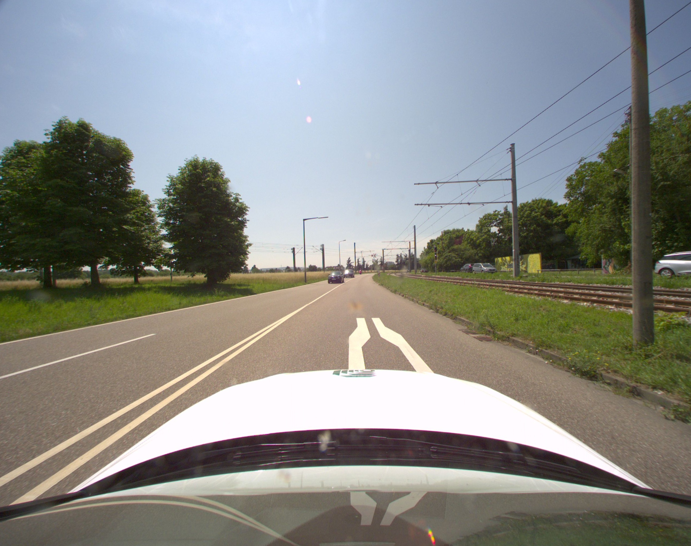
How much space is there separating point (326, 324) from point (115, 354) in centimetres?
465

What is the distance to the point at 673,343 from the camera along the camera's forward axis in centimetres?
372

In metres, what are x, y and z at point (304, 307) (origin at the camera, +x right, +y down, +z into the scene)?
(-2.07, 1.60, 11.66)

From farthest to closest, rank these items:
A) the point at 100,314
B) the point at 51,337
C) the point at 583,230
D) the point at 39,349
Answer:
1. the point at 583,230
2. the point at 100,314
3. the point at 51,337
4. the point at 39,349

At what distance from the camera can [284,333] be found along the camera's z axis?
22.2 feet

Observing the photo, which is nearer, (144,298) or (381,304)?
(381,304)

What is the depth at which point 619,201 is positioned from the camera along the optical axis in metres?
19.0

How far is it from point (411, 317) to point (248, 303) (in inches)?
342

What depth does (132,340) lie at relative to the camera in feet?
20.3

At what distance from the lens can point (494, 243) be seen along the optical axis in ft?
193

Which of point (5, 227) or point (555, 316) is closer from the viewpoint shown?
point (555, 316)

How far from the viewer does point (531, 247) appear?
55247 mm

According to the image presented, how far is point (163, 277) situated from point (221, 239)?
28.1 metres

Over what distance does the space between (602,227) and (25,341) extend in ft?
103

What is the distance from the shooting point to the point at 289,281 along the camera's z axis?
3196 cm

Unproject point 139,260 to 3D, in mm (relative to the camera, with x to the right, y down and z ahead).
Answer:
(-14614, -774, 17927)

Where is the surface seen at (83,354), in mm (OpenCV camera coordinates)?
(-5372, 1642, 5203)

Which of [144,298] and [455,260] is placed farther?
[455,260]

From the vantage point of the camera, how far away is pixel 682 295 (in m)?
7.57

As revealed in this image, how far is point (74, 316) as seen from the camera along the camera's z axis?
9.26 metres

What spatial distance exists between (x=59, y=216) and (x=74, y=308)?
23.3 ft

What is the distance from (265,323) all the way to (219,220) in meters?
15.9

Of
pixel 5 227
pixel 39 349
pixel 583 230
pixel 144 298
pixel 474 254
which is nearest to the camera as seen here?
pixel 39 349
